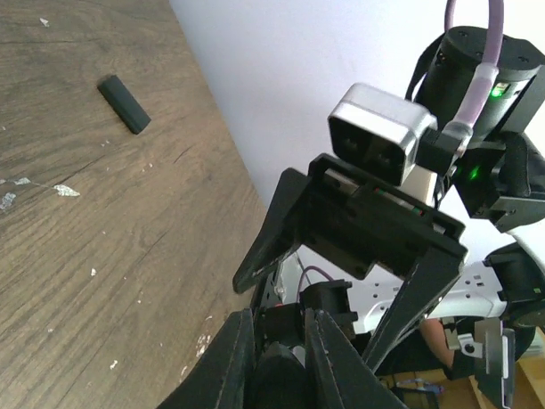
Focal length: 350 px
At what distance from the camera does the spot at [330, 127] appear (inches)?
Somewhere near 6.7 inches.

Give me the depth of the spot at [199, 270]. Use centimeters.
That's 44.4 centimeters.

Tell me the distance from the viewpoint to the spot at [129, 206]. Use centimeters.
About 35.8 centimeters.

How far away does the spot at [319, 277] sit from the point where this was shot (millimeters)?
Its depth is about 871 millimeters.

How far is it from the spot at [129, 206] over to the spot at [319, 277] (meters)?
It's about 0.604 meters.

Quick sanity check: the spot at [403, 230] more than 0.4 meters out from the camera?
No

